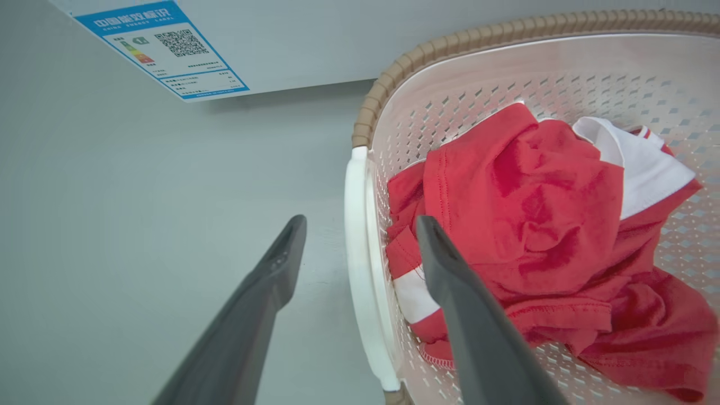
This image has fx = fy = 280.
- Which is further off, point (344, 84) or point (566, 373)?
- I think point (344, 84).
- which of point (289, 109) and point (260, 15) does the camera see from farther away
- Point (289, 109) is the more distant one.
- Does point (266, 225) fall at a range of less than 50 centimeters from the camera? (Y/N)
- Y
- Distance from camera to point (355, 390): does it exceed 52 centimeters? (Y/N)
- N
